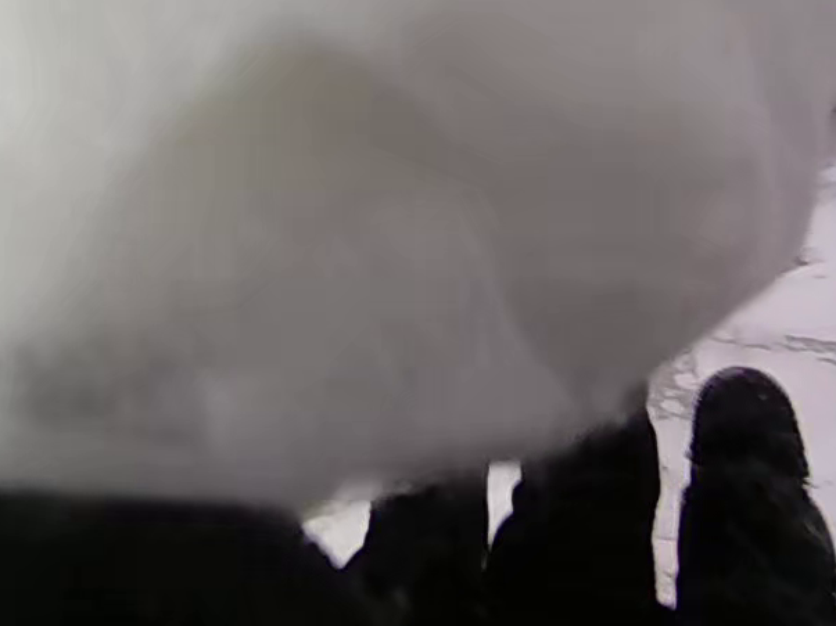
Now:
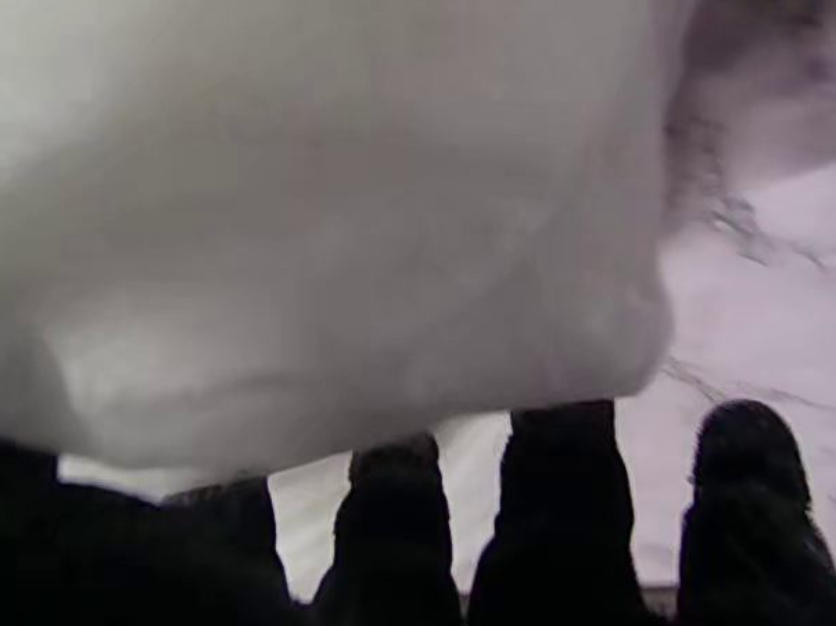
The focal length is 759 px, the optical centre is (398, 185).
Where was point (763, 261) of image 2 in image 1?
out of view
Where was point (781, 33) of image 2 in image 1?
out of view
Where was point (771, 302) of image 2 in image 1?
out of view
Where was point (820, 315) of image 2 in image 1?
out of view
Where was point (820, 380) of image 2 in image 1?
out of view
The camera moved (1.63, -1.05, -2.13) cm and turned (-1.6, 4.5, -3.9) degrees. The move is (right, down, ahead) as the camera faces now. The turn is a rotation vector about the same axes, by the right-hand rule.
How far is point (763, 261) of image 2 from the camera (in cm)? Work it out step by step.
In image 1: out of view, so can't triangulate
Depth ≈ 21.2 cm
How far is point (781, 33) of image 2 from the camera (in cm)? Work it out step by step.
In image 1: out of view, so can't triangulate
Depth ≈ 15.7 cm
